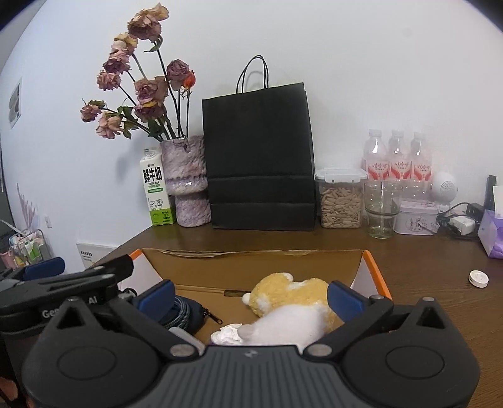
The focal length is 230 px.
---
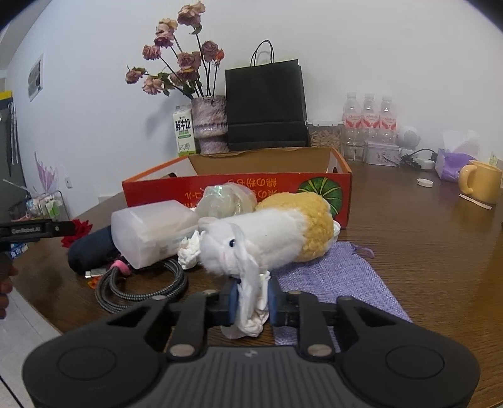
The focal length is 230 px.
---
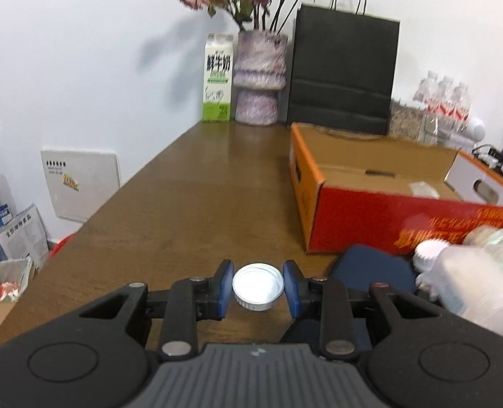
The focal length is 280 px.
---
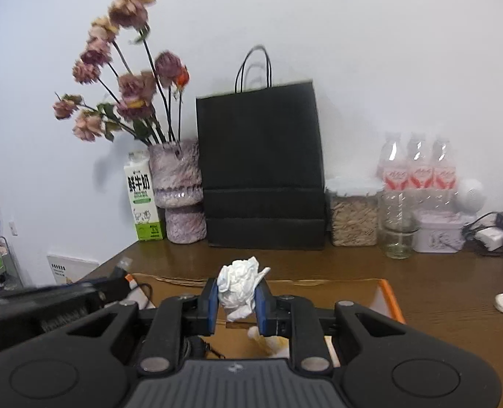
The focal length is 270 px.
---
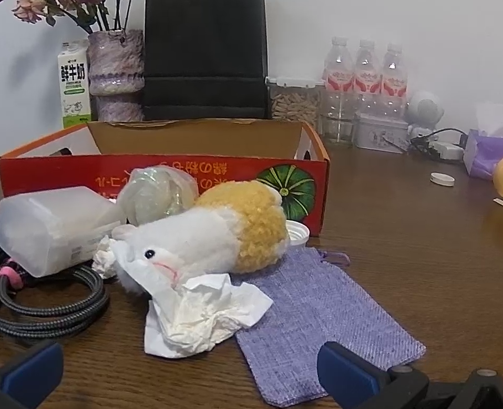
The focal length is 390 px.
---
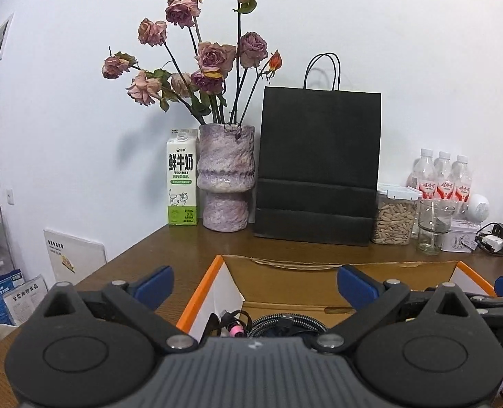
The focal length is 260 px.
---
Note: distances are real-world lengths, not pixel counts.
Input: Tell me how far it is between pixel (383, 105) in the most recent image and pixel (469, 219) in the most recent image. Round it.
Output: 16 inches
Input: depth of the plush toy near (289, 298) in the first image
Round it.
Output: 9 inches
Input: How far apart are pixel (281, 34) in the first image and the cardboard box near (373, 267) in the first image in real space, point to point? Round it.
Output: 24 inches
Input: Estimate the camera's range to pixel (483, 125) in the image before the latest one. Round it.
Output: 25 inches
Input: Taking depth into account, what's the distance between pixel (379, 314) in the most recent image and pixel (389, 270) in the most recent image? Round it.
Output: 10 inches
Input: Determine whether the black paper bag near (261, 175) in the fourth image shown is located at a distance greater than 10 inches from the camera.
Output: Yes
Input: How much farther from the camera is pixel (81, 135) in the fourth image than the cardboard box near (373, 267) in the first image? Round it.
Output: 11 inches
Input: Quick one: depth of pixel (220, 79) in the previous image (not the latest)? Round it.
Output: 31 inches
